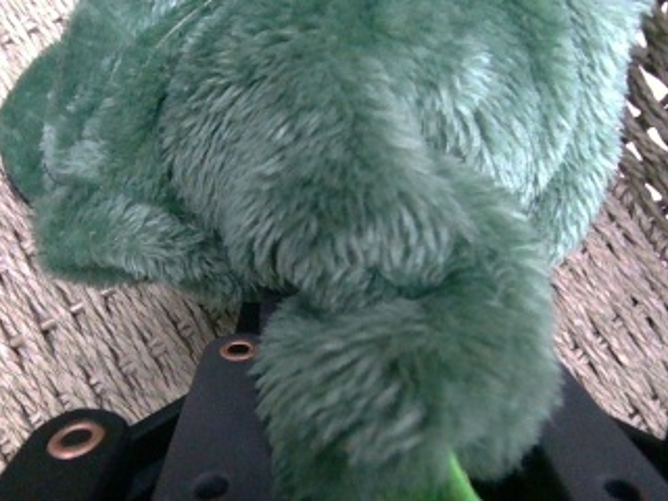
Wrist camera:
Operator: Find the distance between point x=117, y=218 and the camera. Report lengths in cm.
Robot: 8.5 centimetres
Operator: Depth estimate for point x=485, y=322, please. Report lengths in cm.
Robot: 6.4 centimetres
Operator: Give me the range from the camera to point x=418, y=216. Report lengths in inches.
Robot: 2.6 inches
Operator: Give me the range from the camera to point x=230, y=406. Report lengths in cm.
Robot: 6.7 centimetres
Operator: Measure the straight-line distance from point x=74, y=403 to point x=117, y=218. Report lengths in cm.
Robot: 8.4 centimetres
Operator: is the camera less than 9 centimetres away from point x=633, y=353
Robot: No
